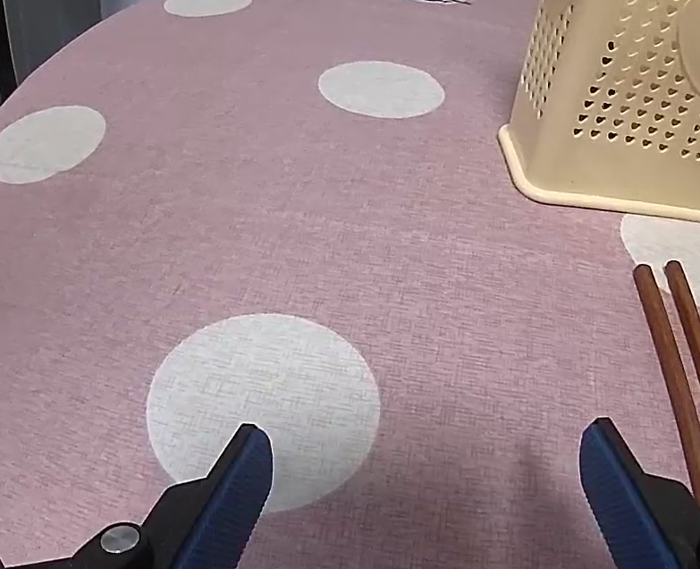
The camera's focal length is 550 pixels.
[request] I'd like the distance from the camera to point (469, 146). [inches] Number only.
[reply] 10.3
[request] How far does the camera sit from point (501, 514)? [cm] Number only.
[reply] 14.0
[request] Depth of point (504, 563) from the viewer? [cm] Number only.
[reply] 13.0
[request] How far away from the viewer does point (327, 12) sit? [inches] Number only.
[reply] 14.7
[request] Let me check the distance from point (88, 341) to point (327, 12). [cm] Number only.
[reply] 30.7
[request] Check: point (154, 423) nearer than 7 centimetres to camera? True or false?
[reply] false
